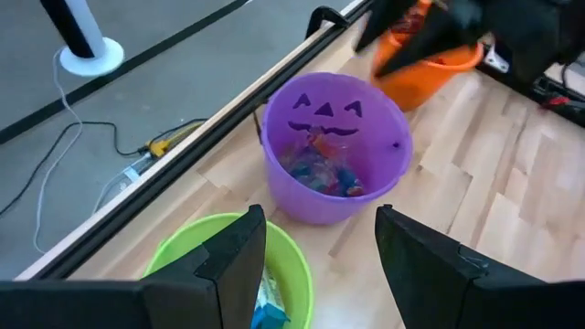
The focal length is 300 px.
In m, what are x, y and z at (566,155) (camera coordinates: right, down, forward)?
(0.519, -0.022, 0.560)

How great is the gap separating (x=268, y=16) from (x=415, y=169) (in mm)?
1828

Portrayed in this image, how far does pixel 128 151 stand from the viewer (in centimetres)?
134.8

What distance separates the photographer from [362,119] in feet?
1.361

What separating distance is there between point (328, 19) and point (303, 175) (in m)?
0.380

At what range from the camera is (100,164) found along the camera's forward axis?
1.297 meters

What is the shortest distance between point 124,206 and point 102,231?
0.038 m

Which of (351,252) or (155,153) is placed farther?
(155,153)

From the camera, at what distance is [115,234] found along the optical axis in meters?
0.370

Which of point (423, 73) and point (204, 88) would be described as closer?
point (423, 73)

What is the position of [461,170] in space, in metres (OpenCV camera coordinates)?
(0.285, 0.005, 0.505)

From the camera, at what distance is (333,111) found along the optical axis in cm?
42.6

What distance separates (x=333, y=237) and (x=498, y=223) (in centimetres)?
27.4

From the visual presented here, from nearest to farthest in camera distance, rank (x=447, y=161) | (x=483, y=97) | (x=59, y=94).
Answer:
(x=447, y=161) → (x=483, y=97) → (x=59, y=94)

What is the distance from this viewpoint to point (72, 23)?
4.492ft

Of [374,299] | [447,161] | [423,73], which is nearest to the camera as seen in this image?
[374,299]

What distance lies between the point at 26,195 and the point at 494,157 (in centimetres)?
159.8

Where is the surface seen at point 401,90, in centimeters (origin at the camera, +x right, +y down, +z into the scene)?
(17.9, -12.8, 49.6)

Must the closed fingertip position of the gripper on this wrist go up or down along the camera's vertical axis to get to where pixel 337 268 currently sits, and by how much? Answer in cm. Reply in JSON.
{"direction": "down", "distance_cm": 11.5}

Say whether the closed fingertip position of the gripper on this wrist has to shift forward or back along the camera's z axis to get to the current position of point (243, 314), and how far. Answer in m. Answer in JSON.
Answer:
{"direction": "back", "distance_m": 0.032}

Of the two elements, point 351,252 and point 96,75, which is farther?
point 96,75

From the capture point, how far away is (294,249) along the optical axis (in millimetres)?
281

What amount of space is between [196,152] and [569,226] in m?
0.609

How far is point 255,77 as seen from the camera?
1.675 m

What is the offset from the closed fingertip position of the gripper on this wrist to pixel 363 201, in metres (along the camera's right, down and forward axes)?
(0.059, 0.016, 0.193)

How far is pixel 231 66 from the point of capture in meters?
1.699

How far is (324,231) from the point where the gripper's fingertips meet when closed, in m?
0.314
